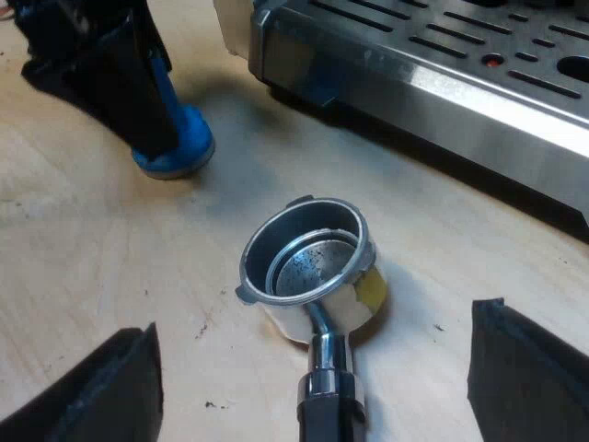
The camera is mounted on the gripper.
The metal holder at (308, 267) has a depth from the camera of 25.7 cm.
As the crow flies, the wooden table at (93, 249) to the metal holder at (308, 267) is 13.3 cm.
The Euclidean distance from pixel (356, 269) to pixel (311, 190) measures 11.0 cm.
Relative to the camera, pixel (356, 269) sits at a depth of 22.2 cm.
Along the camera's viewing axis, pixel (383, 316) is 26.1 cm out.
